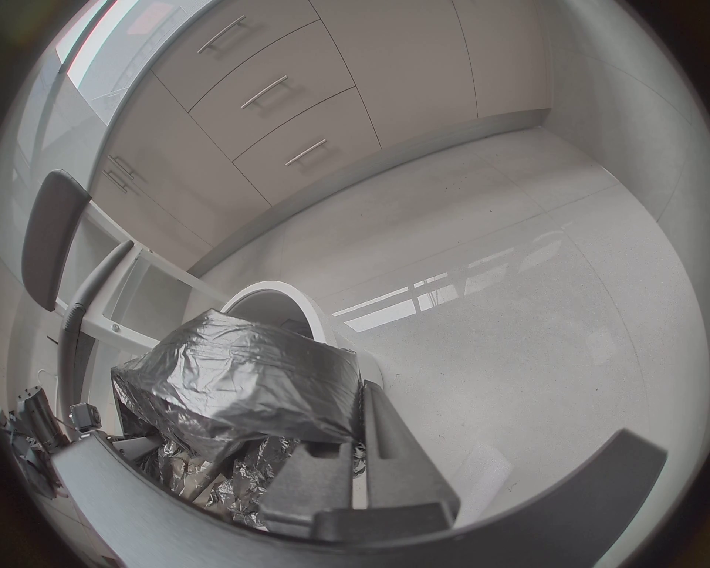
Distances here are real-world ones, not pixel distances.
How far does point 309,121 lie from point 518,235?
64.3cm

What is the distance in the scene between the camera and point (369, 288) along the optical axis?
18.26 inches

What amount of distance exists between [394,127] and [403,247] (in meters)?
0.41

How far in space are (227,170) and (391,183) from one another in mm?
575

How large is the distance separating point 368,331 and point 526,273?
367mm

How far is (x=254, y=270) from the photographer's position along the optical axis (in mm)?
723

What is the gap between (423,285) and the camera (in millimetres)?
410

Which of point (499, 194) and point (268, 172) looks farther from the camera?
point (268, 172)

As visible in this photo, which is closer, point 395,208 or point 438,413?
point 438,413

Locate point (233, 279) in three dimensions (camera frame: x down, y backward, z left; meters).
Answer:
(-0.021, -0.769, 0.550)

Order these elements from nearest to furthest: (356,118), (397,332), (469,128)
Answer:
(397,332)
(356,118)
(469,128)

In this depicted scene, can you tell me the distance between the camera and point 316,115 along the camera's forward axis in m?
0.44

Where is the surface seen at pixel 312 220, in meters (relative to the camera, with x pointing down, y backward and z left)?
(-0.247, -0.714, 0.169)

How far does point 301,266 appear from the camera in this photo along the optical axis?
0.61 m

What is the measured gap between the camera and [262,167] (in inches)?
21.39

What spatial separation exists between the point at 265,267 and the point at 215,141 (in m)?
0.48

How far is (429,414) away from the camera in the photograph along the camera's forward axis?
285 mm

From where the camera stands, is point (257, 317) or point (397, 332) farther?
point (397, 332)

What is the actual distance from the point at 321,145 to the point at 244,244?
0.61 m

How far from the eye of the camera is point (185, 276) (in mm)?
475

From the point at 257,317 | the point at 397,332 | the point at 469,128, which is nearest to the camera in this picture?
the point at 257,317

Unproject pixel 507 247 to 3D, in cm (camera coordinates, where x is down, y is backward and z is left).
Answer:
(-8.3, -36.1, -34.5)

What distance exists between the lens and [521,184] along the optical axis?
1.357 feet
